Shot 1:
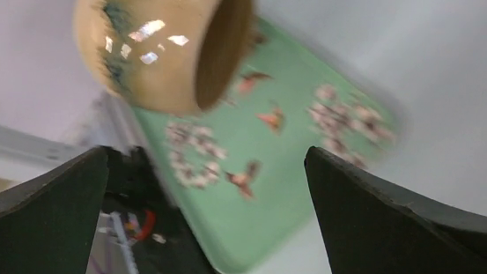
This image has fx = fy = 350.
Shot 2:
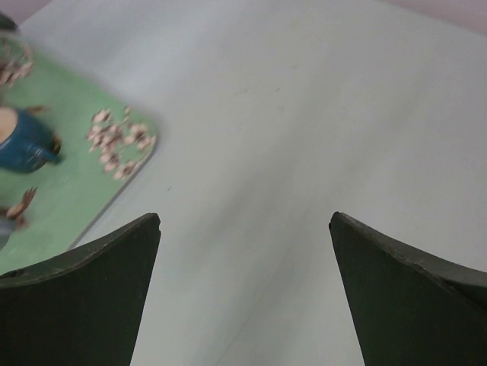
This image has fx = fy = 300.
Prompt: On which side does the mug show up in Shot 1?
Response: left

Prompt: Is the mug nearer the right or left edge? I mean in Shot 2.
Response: left

